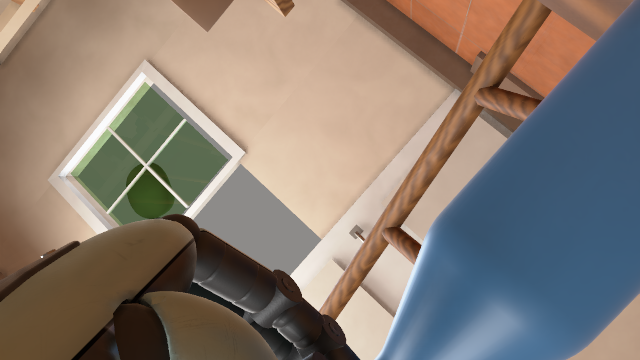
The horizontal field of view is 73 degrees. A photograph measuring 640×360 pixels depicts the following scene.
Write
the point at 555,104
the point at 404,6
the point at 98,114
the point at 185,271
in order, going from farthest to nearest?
the point at 98,114 → the point at 404,6 → the point at 555,104 → the point at 185,271

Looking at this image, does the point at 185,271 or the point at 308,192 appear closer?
the point at 185,271

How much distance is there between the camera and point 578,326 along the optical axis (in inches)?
5.20

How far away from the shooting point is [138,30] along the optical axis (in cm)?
274.4

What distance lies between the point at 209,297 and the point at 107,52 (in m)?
3.079

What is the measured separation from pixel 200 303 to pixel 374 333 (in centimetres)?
233.7

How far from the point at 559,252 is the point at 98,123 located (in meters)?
3.010

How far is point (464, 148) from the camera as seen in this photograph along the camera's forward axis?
223.9 cm

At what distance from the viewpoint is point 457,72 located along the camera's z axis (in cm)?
226.3

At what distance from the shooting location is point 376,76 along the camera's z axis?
2.418 metres

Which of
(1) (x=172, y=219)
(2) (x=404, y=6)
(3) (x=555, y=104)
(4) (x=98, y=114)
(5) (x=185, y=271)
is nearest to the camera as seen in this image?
(5) (x=185, y=271)

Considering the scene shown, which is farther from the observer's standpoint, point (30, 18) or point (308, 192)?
point (30, 18)

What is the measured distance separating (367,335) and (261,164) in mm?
1106

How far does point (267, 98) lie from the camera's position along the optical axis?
2.538 metres

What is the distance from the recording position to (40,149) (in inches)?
111.34

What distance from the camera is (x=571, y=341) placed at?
13.4 cm

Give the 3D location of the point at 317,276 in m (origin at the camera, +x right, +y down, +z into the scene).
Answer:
(-0.014, 0.521, 2.344)

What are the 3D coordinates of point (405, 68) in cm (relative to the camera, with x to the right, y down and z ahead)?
(47.1, -61.4, 238.9)

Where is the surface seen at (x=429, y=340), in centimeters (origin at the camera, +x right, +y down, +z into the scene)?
(3.7, 5.5, 14.8)

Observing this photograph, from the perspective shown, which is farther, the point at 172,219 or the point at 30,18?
the point at 30,18

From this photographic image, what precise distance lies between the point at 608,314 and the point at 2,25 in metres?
2.548

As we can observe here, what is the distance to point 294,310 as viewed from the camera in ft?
0.441

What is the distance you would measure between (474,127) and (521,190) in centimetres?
223.7
